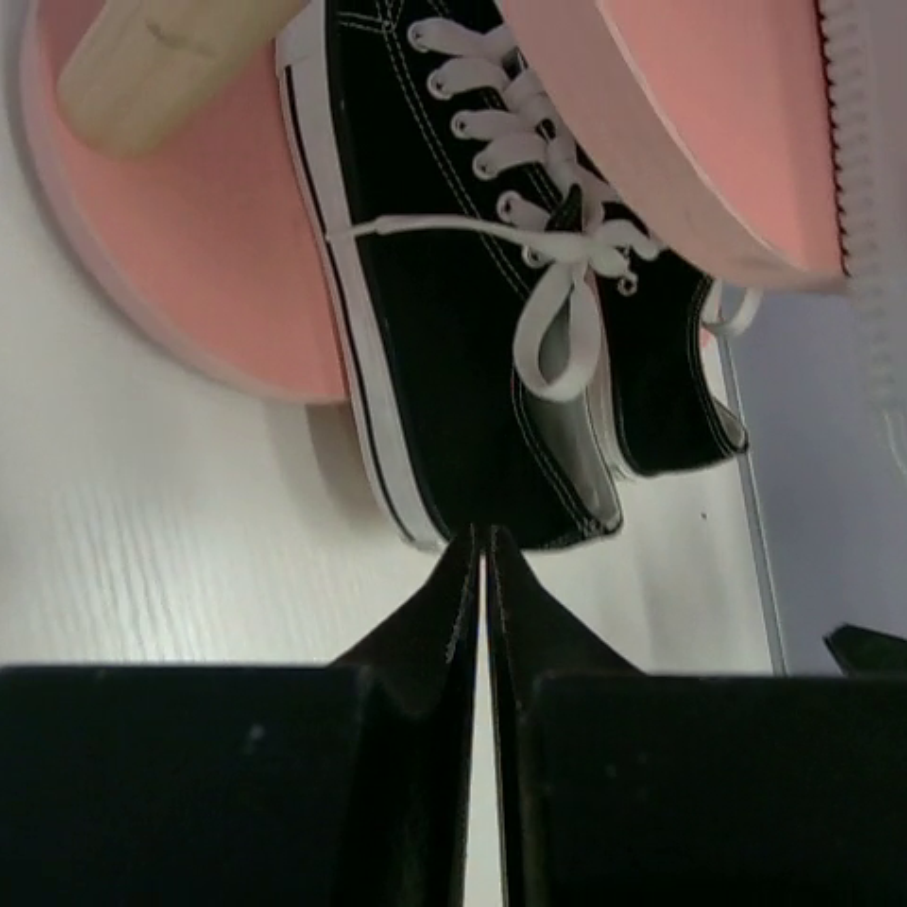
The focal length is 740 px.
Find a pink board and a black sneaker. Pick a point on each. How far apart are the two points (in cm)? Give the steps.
Pink board: at (195, 235), depth ≈ 22.9 cm
Black sneaker: at (416, 152), depth ≈ 25.0 cm
Difference in the image plane ≈ 7.5 cm
Depth difference = 25.0 - 22.9 = 2.1 cm
Total distance = sqrt(difference in the image plane^2 + depth difference^2) = sqrt(7.5^2 + 2.1^2) = 7.8 cm
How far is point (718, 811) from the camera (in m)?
0.031
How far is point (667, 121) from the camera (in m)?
0.118
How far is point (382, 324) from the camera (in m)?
0.248
